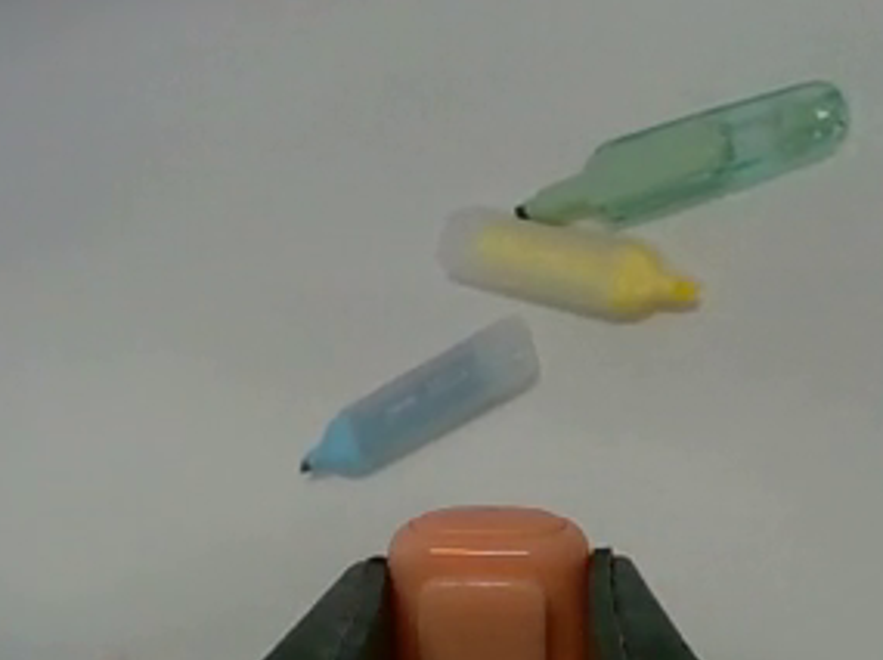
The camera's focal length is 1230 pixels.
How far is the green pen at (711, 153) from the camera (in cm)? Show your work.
Real span: about 11.4 cm
Opposite edges: (524, 216), (847, 108)
Apparent span = sqrt((847 - 524)^2 + (216 - 108)^2) = 341 px
Distance from the camera = focal length * real span / apparent span = 1230 * 11.4 / 341 = 41.1 cm
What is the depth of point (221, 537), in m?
0.477
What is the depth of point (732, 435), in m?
0.366
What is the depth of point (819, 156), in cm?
37.2
